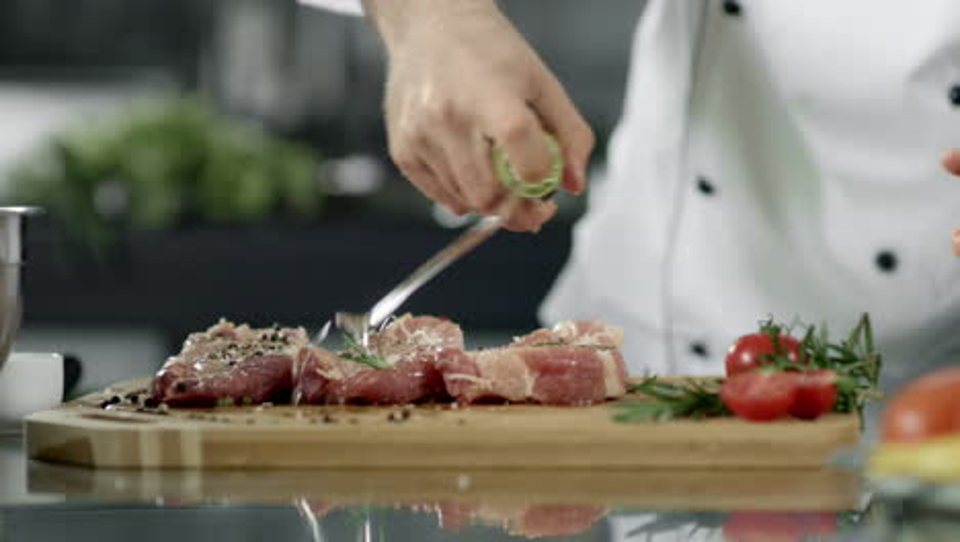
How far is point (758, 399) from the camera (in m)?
1.139
